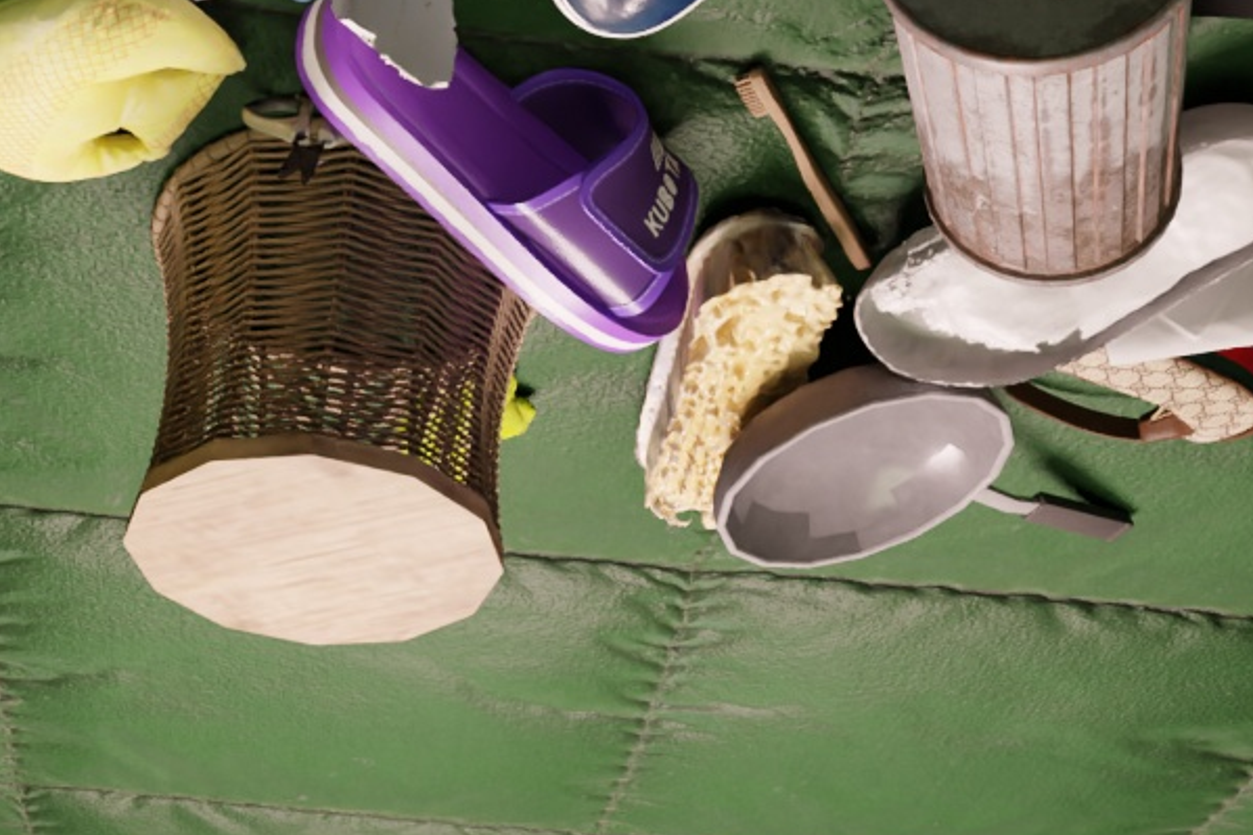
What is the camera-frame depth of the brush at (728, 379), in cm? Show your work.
Edge pixels: (796, 218), (658, 518)
Actual size across the view ≈ 19.2 cm
Apparent size = √((796 - 658)² + (518 - 218)²) = 330 px
Focal length ≈ 1920 px
Depth = focal length · actual size / apparent size = 1920 · 19.2 / 330 = 111.7 cm
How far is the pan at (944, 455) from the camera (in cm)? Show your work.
Edge pixels: (737, 556), (1122, 519)
Actual size across the view ≈ 23.4 cm
Apparent size = √((1122 - 737)² + (556 - 519)²) = 387 px
Depth = focal length · actual size / apparent size = 1920 · 23.4 / 387 = 116.1 cm
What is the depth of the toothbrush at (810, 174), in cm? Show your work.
Edge pixels: (744, 71), (864, 271)
Actual size across the view ≈ 12.3 cm
Apparent size = √((864 - 744)² + (271 - 71)²) = 233 px
Depth = focal length · actual size / apparent size = 1920 · 12.3 / 233 = 101.4 cm
